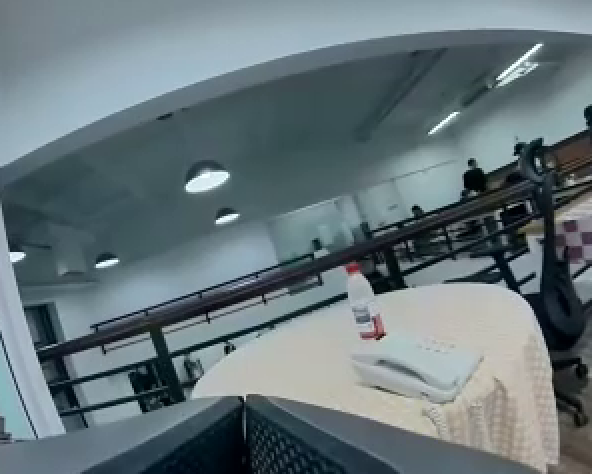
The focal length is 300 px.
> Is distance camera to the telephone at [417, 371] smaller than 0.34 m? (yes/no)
No.
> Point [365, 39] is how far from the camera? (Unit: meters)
~1.747 m.
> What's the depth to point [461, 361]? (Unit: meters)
~0.478 m.
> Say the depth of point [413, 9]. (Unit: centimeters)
~185.3 cm.
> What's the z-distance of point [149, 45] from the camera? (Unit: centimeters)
~156.3 cm.
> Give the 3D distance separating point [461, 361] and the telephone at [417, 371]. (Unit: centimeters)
~8.5 cm.
